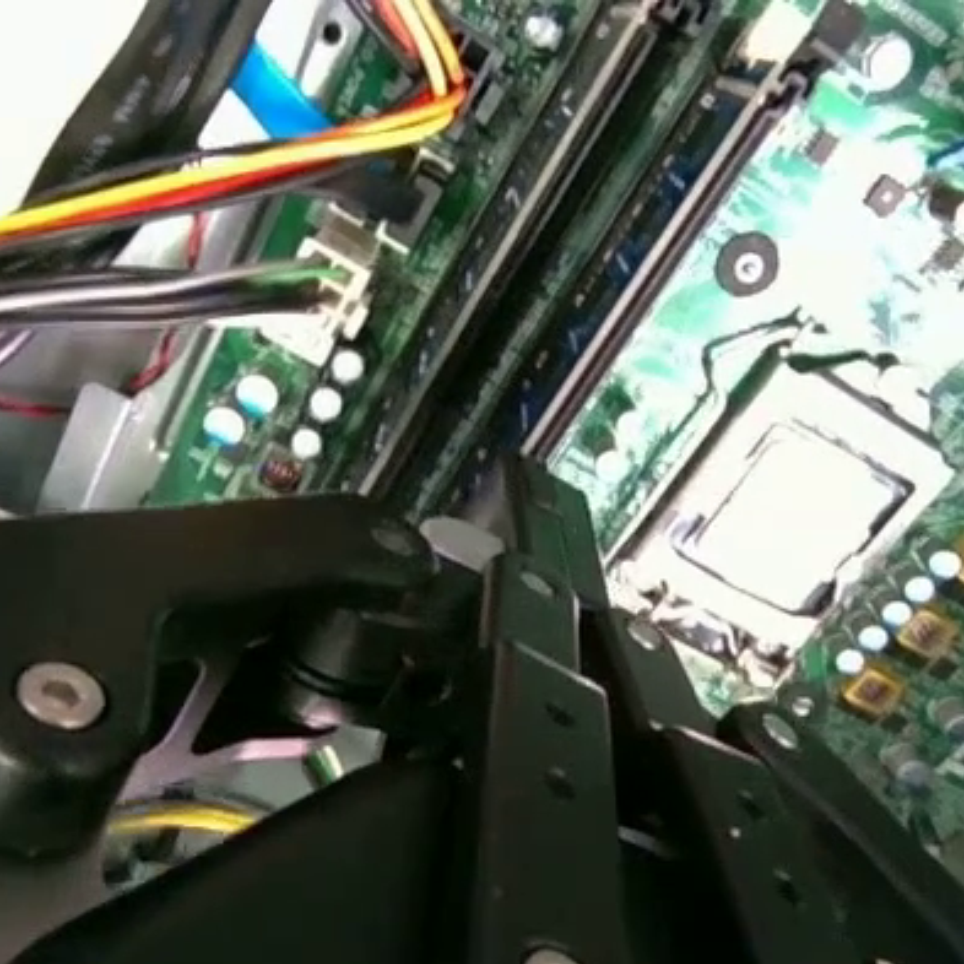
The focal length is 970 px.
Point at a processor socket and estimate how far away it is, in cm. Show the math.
Location: (810, 479)
Opposite edges: (704, 617), (869, 401)
Size in pixels = √((869 - 704)² + (617 - 401)²) = 272 px
True size ≈ 5.6 cm
Distance = focal length · true size / size in pixels = 970 · 5.6 / 272 = 20.0 cm
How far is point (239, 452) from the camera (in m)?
0.199
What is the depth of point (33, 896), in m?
0.068
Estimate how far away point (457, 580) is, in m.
0.123
